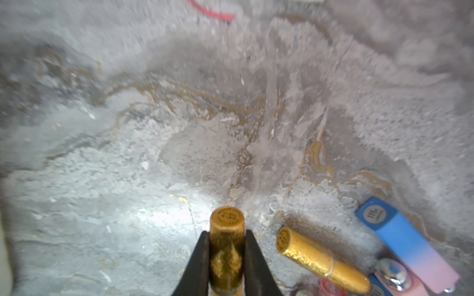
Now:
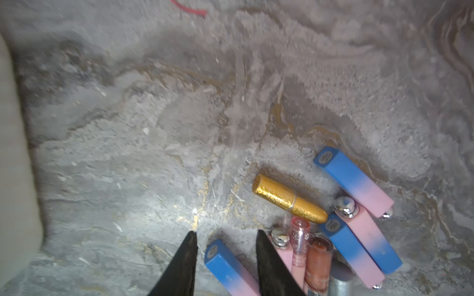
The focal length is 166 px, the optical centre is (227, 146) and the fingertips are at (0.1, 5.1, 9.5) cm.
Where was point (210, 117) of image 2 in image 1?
[229, 153]
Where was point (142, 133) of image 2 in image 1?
[140, 167]
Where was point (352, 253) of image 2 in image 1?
out of view
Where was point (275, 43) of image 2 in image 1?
[321, 64]
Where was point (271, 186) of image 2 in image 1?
[303, 248]
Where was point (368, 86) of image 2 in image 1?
[436, 126]
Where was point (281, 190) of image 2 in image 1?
[315, 252]
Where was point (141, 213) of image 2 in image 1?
[135, 263]
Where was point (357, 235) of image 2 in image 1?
out of view
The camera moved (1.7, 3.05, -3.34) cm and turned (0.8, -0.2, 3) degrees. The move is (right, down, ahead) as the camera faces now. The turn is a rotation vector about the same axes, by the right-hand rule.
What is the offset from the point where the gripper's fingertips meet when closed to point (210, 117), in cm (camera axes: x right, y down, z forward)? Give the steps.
In image 1: (229, 153)
Lens distortion: small
Without the rotation = (229, 153) rotated by (-0.8, 0.2, -3) degrees = (230, 155)
Shift in y = 155 - 117 = 38 px
Pixels from centre = 155 - 146 = 9 px
Depth = (focal length * move down - pixels from centre * move ahead) / shift = (166 * 3.05 - 9 * (-3.34)) / 38 = (506.3 - (-30.06)) / 38 = 536.36 / 38 = 14.1 cm
Right of the camera: about -1.4 cm
Down from the camera: about -2.3 cm
From the fingertips = (right, down, depth) - fingertips = (-1.4, -2.3, 14.1) - (0.1, 5.1, 9.5) = (-1.5, -7.4, 4.6) cm
Is that point where the fingertips would close? no
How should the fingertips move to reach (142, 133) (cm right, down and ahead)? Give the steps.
In image 1: (140, 167)
Lens distortion: small
Without the rotation = (140, 167) rotated by (-0.8, 0.2, -3) degrees = (142, 174)
Shift in y = 174 - 133 = 41 px
Pixels from centre = 174 - 146 = 28 px
Depth = (focal length * move down - pixels from centre * move ahead) / shift = (166 * 3.05 - 28 * (-3.34)) / 41 = (506.3 - (-93.52)) / 41 = 599.82 / 41 = 14.6 cm
Right of the camera = (x - centre x) * depth / focal length = (142 - 227) * 14.6 / 166 = -7.5 cm
Down from the camera = (y - centre y) * depth / focal length = (133 - 146) * 14.6 / 166 = -1.1 cm
From the fingertips = (right, down, depth) - fingertips = (-7.5, -1.1, 14.6) - (0.1, 5.1, 9.5) = (-7.6, -6.2, 5.1) cm
Is that point where the fingertips would close? no
